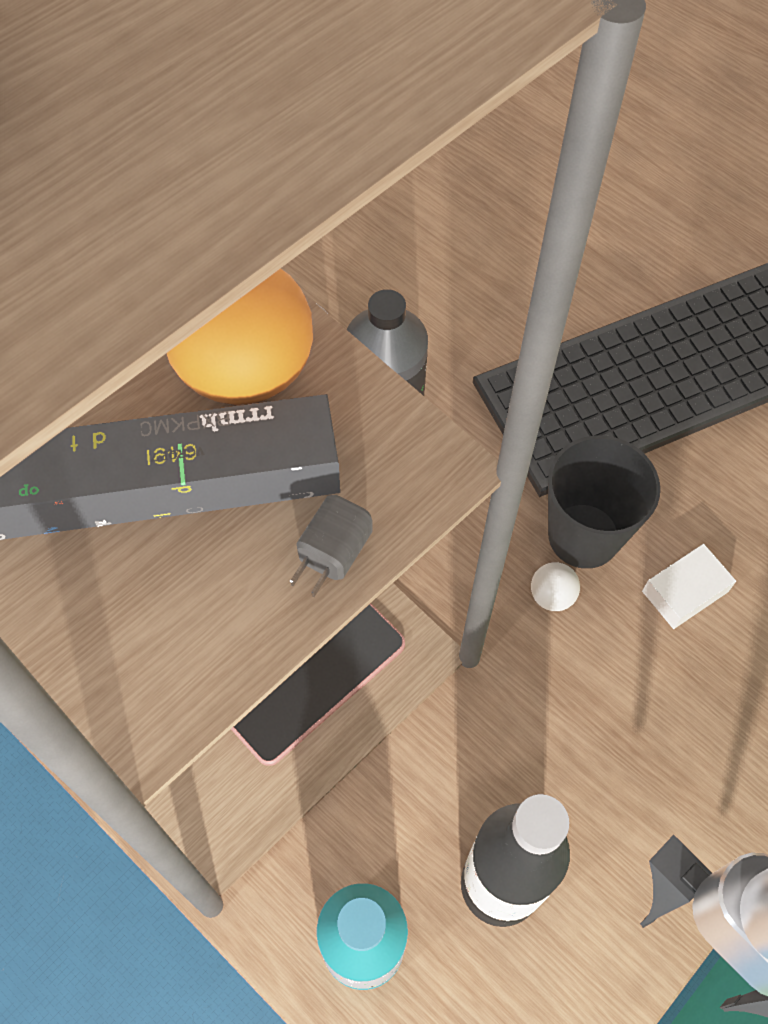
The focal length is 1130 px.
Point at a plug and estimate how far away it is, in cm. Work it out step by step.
Position in the image: (333, 539)
Edge pixels: (304, 532), (352, 562)
Apparent size = sqrt((352 - 304)**2 + (562 - 532)**2) = 57 px
True size ~ 3.0 cm
Depth = focal length * true size / apparent size = 1130 * 3.0 / 57 = 59.5 cm
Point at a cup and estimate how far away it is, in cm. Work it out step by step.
Position in the image: (598, 499)
Edge pixels: (604, 436), (604, 563)
Apparent size = 563 - 436 = 127 px
True size ~ 10.6 cm
Depth = focal length * true size / apparent size = 1130 * 10.6 / 127 = 94.3 cm
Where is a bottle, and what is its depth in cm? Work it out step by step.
Position in the image: (362, 935)
Edge pixels: (317, 936), (407, 936)
Apparent size = 407 - 317 = 90 px
True size ~ 5.8 cm
Depth = focal length * true size / apparent size = 1130 * 5.8 / 90 = 72.8 cm
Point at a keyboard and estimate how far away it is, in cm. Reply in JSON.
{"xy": [651, 373], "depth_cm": 102.7}
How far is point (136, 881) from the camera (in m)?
1.731
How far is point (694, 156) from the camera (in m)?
1.164
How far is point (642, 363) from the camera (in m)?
1.028
